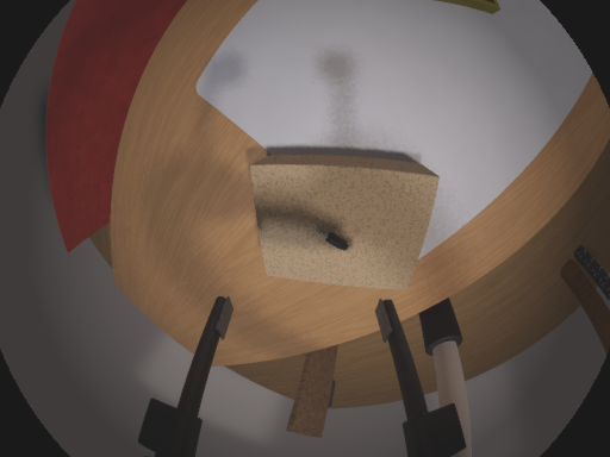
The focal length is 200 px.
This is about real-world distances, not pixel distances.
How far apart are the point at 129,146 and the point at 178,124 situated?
0.508 feet

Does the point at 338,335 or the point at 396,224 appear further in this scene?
the point at 338,335

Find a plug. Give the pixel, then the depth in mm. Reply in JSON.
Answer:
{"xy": [334, 239], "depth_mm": 188}

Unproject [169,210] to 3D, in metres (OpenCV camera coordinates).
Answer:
(-0.244, -0.033, 0.311)

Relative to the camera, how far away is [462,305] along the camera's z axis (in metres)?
1.301

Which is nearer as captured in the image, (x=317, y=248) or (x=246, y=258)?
(x=317, y=248)

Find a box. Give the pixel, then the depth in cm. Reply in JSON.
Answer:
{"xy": [344, 210], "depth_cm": 18.1}

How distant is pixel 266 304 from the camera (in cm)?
37.2

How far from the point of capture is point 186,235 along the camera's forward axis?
1.084 ft

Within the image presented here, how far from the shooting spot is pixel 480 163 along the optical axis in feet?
0.561

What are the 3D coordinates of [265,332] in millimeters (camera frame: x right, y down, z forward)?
(-95, 248, 435)

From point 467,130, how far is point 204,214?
14.96 inches

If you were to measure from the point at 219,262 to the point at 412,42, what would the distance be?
0.428m

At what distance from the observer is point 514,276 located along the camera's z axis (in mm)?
1050

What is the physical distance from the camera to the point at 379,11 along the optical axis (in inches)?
4.56

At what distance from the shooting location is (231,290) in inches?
14.88

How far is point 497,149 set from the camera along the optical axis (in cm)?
15.5

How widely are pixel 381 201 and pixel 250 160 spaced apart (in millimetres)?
163

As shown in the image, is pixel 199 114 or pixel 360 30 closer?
pixel 360 30
